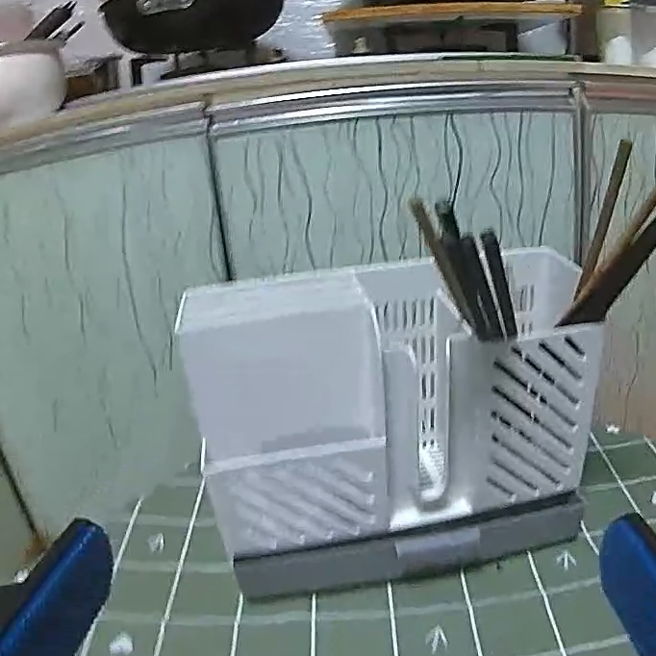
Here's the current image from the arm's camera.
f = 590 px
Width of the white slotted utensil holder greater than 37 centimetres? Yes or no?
No

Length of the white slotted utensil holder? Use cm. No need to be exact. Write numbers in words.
Twenty-four centimetres

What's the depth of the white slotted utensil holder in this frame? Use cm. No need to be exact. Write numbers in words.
Thirty-four centimetres

